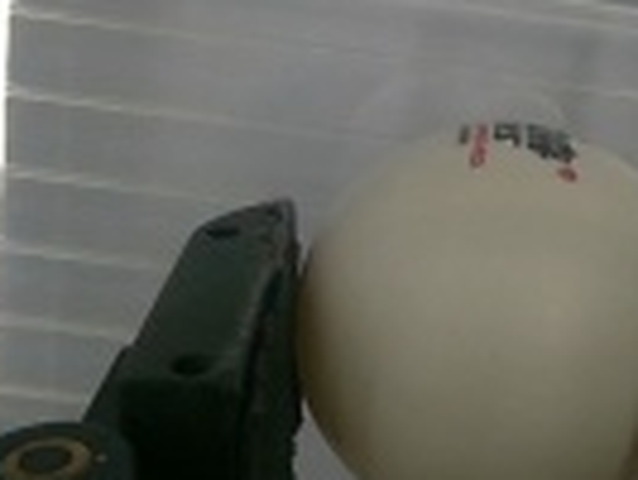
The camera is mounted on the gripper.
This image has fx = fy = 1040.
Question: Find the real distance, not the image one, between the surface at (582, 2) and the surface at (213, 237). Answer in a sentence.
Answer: Measured point to point, the surface at (582, 2) and the surface at (213, 237) are 0.067 meters apart.

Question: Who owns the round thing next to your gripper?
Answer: I can't tell who owns it from the image.

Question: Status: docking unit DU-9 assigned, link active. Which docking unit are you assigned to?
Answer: Docking unit DU-9.

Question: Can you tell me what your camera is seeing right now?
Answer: I see a dark gripper finger beside a large, round, off-white object with black and red markings, in front of a pale background with light horizontal lines.

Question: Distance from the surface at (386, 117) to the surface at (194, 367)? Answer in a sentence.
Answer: Measured in 3D, the distance from the surface at (194, 367) to the surface at (386, 117) is 0.074 meters.

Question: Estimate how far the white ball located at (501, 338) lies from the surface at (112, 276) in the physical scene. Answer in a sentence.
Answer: The distance separating the surface at (112, 276) and the white ball located at (501, 338) is roughly 0.088 meters.

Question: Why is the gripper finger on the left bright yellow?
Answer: It isn't bright yellow; the finger is a dark, nearly black colour.

